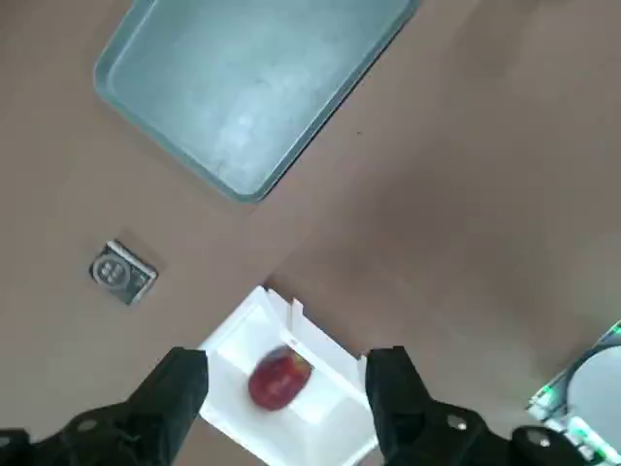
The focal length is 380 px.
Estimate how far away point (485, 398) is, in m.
0.571
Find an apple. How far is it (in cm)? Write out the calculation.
Position in the image: (278, 377)
Opposite edges: (259, 363), (295, 395)
Apparent span = sqrt((295 - 259)^2 + (395 - 363)^2) = 48 px
Real span: about 6.5 cm
Distance = focal length * real span / apparent span = 380 * 6.5 / 48 = 51.5 cm
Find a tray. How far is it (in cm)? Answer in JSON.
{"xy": [252, 88], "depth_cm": 45.8}
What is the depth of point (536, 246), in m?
0.513
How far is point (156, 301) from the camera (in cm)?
52.5
